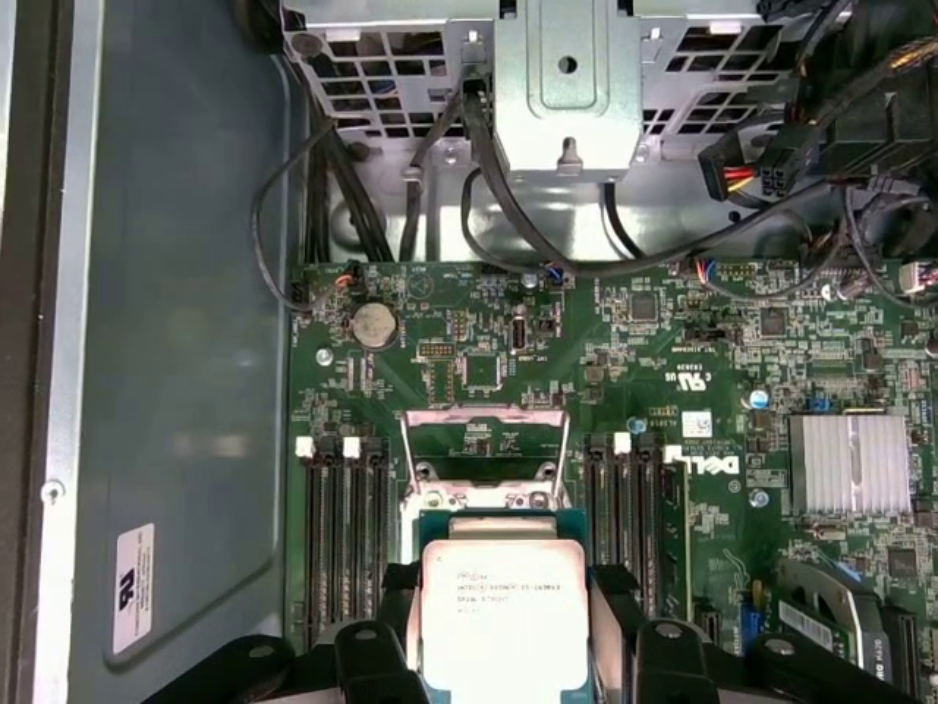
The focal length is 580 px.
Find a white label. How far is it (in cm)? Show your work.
Pixel: (135, 546)
Edges: (132, 643), (135, 530)
Apparent span = √((135 - 132)² + (643 - 530)²) = 113 px
True span ≈ 3.0 cm
Distance from the camera = focal length · true span / apparent span = 580 · 3.0 / 113 = 15.4 cm
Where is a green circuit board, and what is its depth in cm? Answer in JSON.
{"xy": [663, 358], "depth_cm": 26.2}
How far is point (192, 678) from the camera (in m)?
0.092
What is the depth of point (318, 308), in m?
0.269
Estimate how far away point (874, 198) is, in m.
0.245
